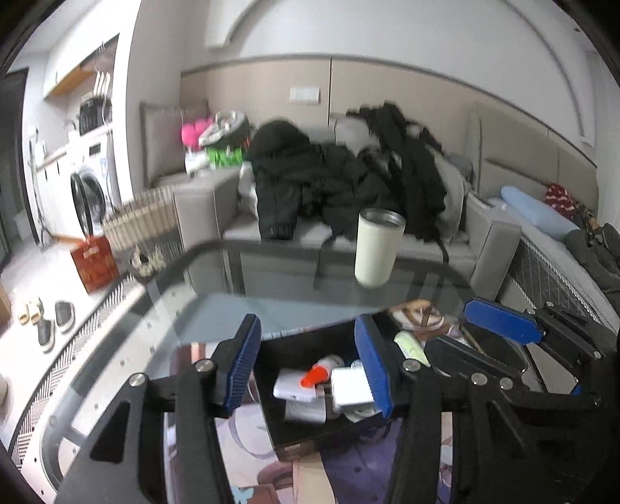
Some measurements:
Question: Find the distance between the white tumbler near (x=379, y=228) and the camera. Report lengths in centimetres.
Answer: The distance between the lens and the white tumbler near (x=379, y=228) is 37.1 centimetres.

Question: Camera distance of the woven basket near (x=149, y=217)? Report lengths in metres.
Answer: In this image, the depth of the woven basket near (x=149, y=217) is roughly 0.866 metres.

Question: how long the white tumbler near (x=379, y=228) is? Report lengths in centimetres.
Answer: The length of the white tumbler near (x=379, y=228) is about 15.0 centimetres.

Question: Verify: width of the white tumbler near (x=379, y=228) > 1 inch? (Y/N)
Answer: Y.

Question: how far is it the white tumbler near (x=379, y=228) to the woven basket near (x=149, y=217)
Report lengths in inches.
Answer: The 3D distance between the white tumbler near (x=379, y=228) and the woven basket near (x=149, y=217) comes to 37.7 inches.

